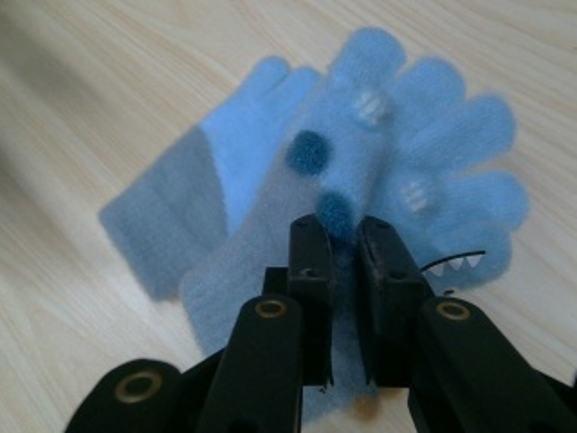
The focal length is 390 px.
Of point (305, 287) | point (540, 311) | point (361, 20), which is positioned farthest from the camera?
point (361, 20)

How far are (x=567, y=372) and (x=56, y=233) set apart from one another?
0.250 meters

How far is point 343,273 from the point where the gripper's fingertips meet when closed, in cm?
2.2

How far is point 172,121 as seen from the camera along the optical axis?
21.5 centimetres

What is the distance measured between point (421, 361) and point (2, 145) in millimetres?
254

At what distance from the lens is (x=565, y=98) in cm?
18.7

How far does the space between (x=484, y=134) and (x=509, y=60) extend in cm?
12.6

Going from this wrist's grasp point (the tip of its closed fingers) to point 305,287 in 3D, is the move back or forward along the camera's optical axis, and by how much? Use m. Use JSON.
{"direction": "back", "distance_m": 0.042}

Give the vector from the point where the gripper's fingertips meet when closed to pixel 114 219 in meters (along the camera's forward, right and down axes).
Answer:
(0.071, -0.092, -0.005)

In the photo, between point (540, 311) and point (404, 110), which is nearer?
point (404, 110)

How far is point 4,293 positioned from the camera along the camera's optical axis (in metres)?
0.204

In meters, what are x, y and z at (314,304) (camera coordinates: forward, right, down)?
(0.070, 0.005, 0.016)

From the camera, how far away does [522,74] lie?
0.633 feet

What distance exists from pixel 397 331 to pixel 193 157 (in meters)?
0.144

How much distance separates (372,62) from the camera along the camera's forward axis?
0.328 ft

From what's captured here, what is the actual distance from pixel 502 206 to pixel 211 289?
0.252 feet

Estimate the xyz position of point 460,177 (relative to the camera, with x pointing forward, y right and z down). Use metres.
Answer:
(0.100, 0.045, -0.010)

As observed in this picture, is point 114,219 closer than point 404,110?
No

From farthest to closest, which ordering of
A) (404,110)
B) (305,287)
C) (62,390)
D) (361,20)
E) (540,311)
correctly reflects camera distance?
(361,20) → (62,390) → (540,311) → (404,110) → (305,287)

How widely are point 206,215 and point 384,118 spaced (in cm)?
11.1

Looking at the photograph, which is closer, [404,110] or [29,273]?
[404,110]

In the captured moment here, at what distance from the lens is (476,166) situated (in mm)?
103

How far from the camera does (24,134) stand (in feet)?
0.742

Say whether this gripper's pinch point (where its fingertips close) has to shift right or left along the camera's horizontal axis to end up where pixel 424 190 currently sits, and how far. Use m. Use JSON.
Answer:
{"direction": "right", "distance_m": 0.023}

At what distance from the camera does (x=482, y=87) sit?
19.4 centimetres

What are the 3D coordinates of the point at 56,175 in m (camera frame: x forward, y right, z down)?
(0.216, -0.126, -0.022)

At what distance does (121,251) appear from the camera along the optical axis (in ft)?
0.593
